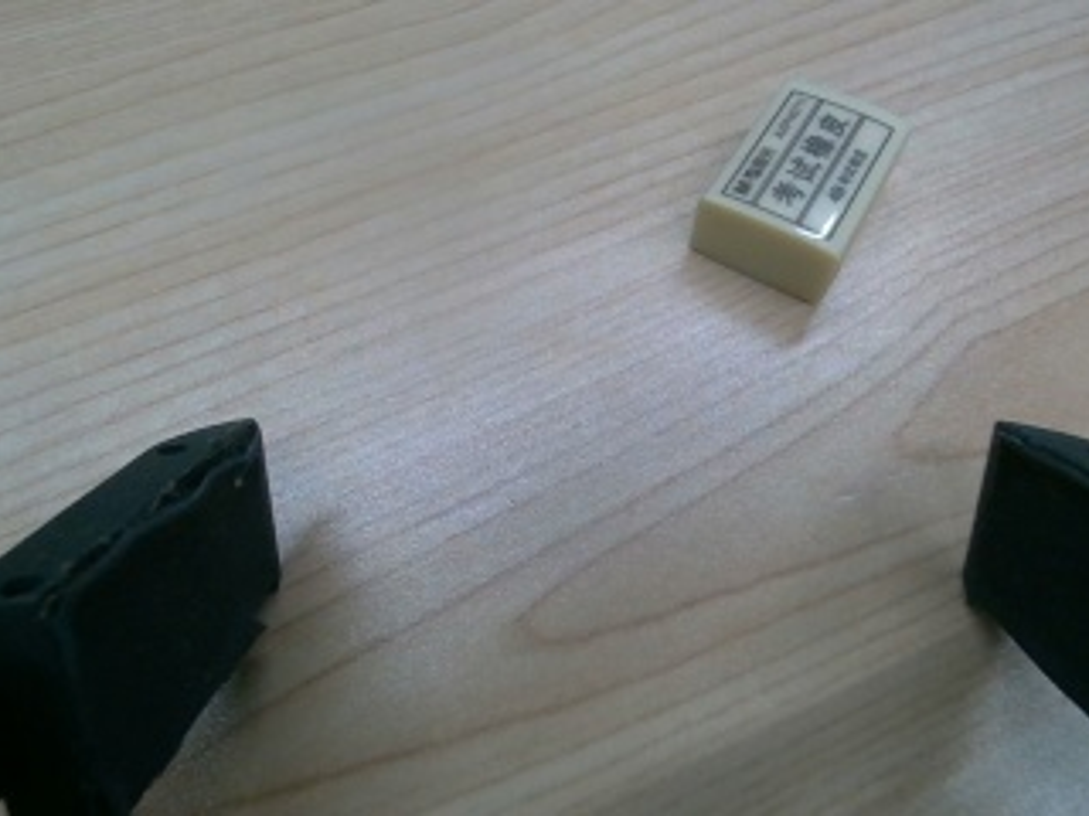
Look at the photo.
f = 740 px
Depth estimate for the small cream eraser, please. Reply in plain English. 11.0 cm or so.
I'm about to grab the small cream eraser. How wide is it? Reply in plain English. Roughly 2.1 cm.
